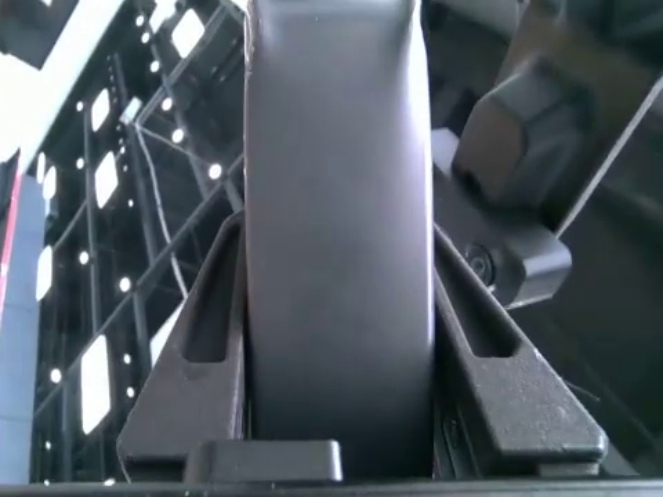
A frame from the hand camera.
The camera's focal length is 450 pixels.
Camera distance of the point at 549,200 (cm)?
19.0 cm
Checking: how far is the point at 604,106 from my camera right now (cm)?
16.2 cm
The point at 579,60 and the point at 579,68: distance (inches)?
0.1 in
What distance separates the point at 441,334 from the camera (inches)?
3.4 in
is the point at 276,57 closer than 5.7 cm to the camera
no
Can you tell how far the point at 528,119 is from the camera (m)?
0.169 m
